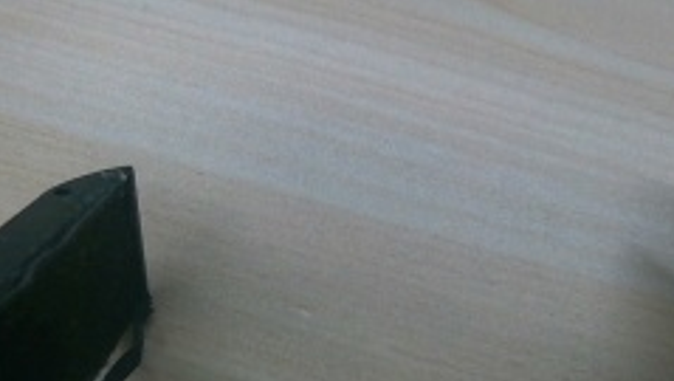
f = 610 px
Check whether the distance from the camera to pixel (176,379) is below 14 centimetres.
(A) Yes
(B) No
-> (A)
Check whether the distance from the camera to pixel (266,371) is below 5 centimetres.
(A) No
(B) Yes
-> (A)
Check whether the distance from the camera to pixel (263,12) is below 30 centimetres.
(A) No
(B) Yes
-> (B)
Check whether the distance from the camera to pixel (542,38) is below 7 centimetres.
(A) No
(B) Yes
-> (A)
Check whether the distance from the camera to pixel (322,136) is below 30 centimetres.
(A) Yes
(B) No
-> (A)
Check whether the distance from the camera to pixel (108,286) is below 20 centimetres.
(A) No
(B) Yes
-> (B)
